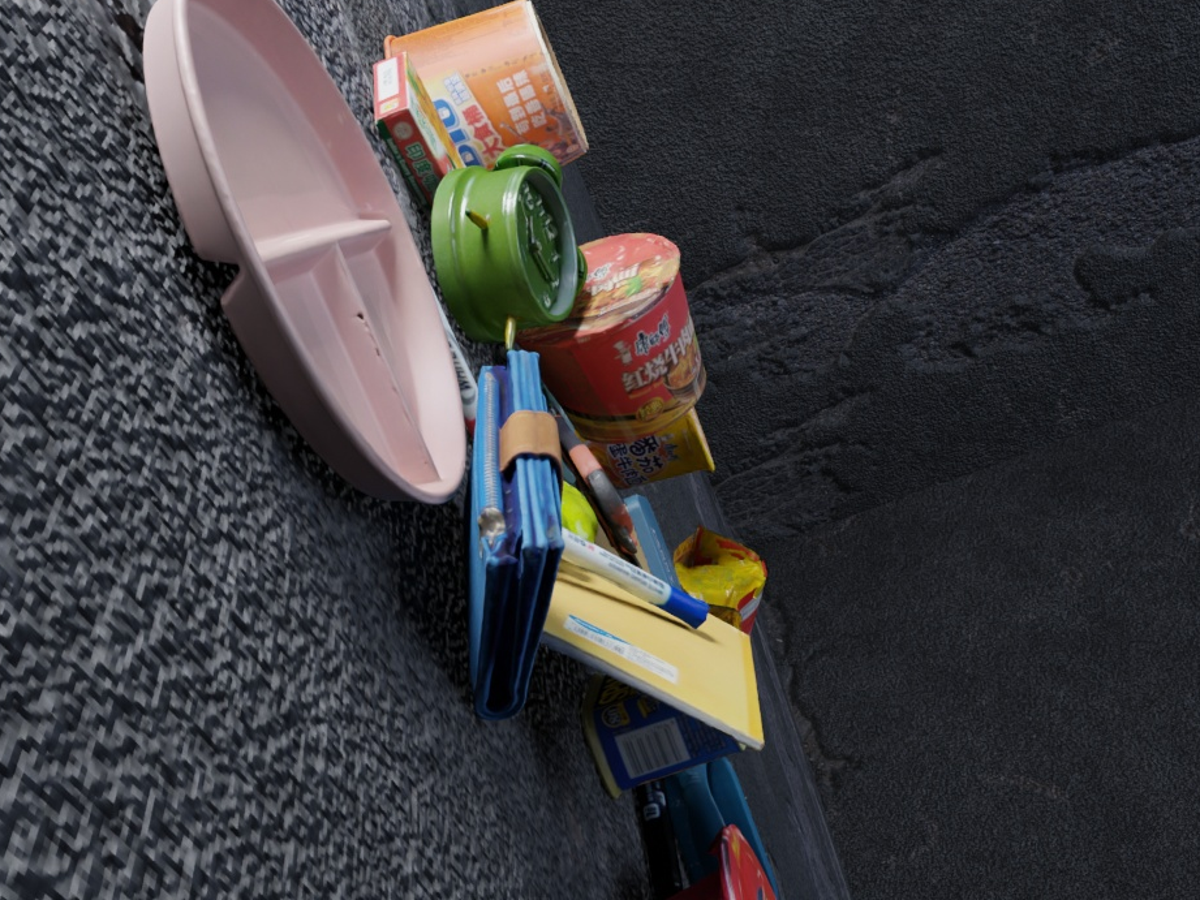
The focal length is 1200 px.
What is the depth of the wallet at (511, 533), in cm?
51.9
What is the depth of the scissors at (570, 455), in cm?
80.5
